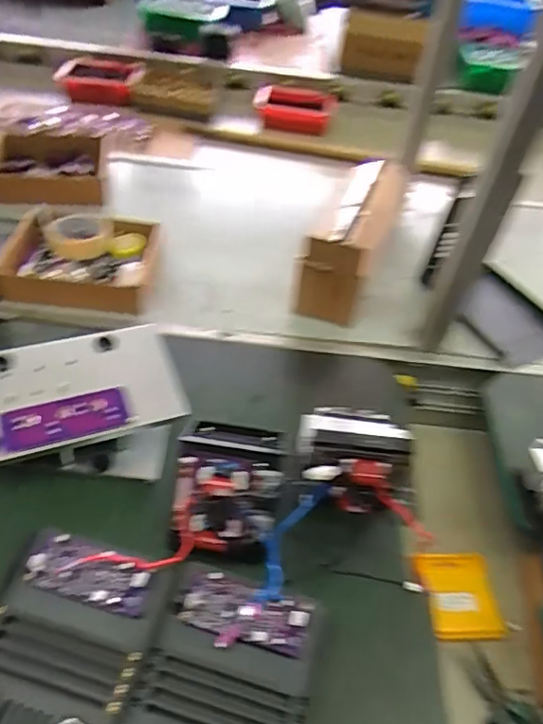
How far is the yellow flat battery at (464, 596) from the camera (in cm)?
65.5
